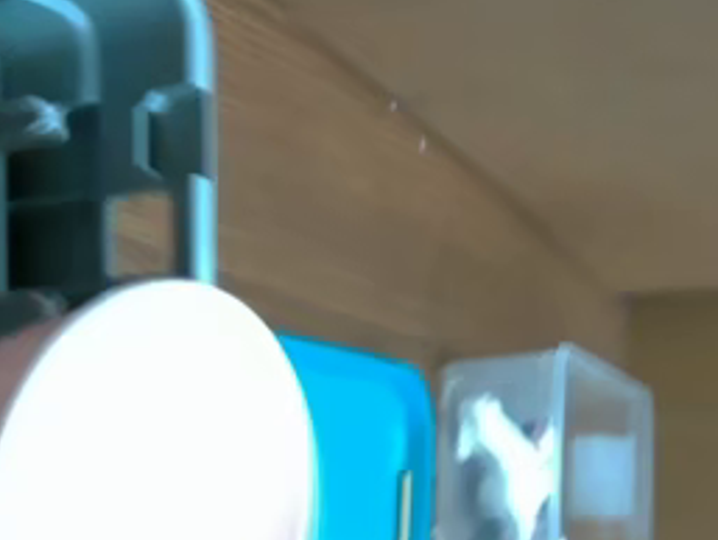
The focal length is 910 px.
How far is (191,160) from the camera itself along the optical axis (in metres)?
0.304

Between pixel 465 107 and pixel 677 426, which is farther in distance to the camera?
pixel 677 426

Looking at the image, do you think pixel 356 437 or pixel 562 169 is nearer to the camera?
pixel 356 437

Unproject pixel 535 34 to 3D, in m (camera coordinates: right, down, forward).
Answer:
(0.104, -0.137, 0.545)

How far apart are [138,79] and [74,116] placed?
0.097 feet

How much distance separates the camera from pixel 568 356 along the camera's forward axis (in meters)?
0.673

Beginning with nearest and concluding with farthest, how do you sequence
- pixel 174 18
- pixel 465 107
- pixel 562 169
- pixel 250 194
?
pixel 174 18
pixel 250 194
pixel 465 107
pixel 562 169

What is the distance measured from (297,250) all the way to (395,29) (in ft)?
0.472

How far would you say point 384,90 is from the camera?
64.7 centimetres

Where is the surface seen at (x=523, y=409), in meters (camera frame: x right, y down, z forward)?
(0.127, 0.108, 0.692)

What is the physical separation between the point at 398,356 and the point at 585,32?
0.246 m

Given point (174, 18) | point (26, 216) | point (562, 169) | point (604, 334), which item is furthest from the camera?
point (604, 334)

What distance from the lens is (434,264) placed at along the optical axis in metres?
0.703

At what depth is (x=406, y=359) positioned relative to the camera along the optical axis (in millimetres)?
653

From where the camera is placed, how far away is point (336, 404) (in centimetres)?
55.3

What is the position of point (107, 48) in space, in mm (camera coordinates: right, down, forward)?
(-84, -74, 314)

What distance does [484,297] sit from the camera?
796mm

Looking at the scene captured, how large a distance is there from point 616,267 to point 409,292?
0.534 metres

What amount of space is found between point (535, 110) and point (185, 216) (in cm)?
41.7

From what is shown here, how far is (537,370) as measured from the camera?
2.179ft

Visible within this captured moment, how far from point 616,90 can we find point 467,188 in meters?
0.191

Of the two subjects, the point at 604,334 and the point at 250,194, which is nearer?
the point at 250,194

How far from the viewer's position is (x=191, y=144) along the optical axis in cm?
30.5
